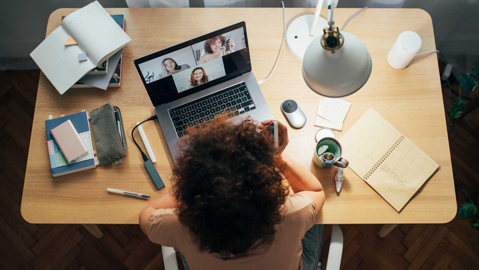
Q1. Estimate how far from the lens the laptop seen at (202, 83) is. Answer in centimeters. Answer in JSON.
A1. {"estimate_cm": 155.6}

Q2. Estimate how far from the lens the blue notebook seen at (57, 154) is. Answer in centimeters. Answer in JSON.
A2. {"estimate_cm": 151.8}

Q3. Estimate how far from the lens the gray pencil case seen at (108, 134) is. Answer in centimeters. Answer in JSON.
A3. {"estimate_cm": 153.1}

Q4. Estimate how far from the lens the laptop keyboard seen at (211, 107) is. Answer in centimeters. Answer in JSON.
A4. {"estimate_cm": 156.6}

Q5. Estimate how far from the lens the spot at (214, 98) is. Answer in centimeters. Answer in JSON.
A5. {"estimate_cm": 157.0}

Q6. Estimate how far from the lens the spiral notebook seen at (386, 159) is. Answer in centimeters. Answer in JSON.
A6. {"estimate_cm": 152.8}

